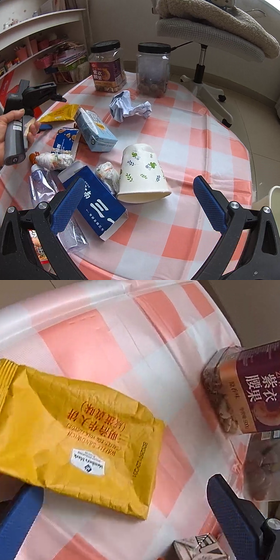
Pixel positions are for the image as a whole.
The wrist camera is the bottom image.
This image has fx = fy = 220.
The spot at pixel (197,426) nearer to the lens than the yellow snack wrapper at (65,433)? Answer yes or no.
No
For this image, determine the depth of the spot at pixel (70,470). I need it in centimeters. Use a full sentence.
The spot at pixel (70,470) lies at roughly 11.1 centimeters from the camera.
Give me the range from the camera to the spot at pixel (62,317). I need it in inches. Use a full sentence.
Seen from the camera, the spot at pixel (62,317) lies at a depth of 5.3 inches.
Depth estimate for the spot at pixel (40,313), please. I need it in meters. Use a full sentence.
In camera coordinates, the spot at pixel (40,313) has a depth of 0.123 meters.
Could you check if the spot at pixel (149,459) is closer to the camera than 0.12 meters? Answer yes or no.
No
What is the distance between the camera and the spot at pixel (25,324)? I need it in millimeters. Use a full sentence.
From the viewpoint of this photo, the spot at pixel (25,324) is 115 millimeters away.
